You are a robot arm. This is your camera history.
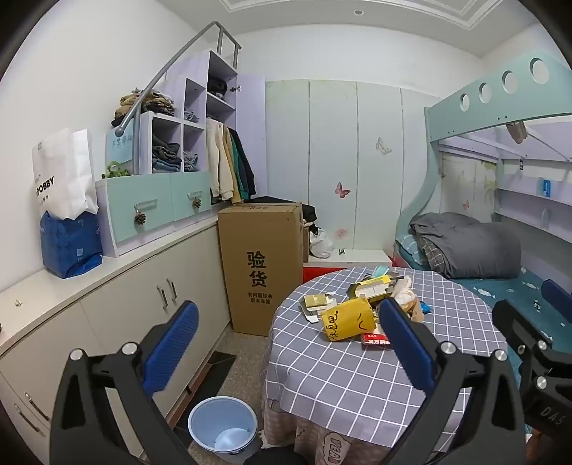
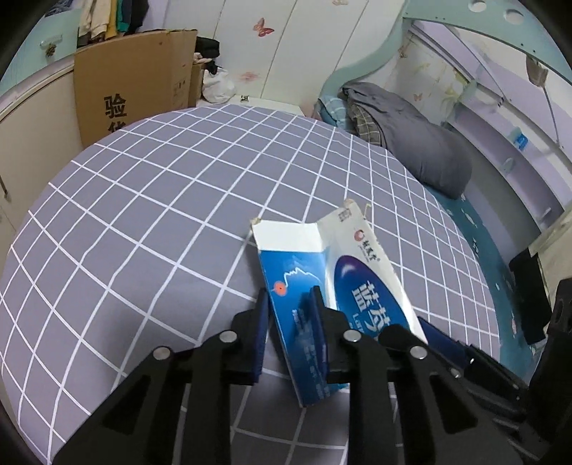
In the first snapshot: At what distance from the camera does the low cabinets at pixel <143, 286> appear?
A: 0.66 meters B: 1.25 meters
A

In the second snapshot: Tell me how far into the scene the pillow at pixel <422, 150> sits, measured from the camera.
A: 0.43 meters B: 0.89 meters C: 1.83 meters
B

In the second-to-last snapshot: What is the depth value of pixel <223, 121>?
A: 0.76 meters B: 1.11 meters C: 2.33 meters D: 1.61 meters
D

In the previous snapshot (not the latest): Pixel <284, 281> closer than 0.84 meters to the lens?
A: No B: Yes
A

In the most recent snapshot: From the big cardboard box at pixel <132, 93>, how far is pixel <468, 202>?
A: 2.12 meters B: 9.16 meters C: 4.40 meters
A

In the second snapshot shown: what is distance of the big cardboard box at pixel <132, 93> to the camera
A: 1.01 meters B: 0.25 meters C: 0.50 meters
C

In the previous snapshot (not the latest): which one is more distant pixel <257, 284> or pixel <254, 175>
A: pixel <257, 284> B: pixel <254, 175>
B

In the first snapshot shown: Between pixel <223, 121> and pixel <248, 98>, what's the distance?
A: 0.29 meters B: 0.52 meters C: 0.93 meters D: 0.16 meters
A

